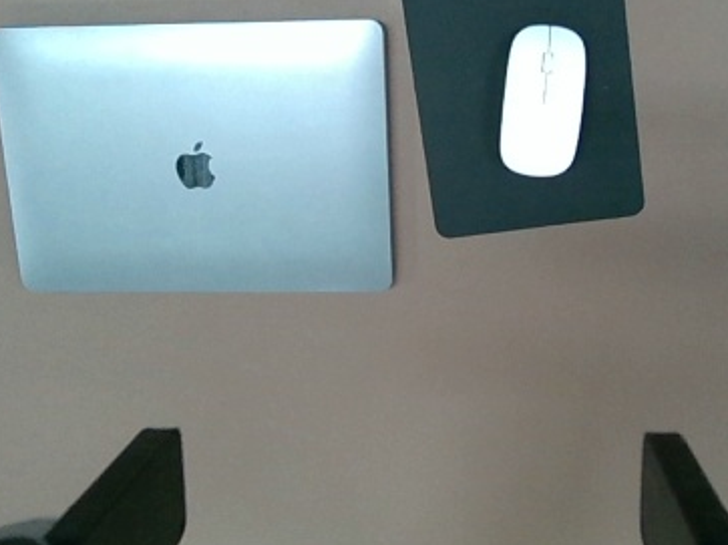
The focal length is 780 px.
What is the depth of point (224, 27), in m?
0.584
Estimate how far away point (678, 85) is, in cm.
58.9
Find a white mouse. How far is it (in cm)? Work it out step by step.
Pixel: (546, 57)
Endpoints: (536, 176), (550, 24)
Size in pixels = √((550 − 536)² + (176 − 24)²) = 153 px
Real size ≈ 11.1 cm
Distance from the camera = focal length × real size / size in pixels = 780 × 11.1 / 153 = 56.6 cm
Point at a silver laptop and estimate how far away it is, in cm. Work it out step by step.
Pixel: (202, 157)
Endpoints: (7, 162), (387, 154)
Size in pixels = √((387 − 7)² + (162 − 154)²) = 380 px
Real size ≈ 30.3 cm
Distance from the camera = focal length × real size / size in pixels = 780 × 30.3 / 380 = 62.2 cm
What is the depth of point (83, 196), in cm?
61.5
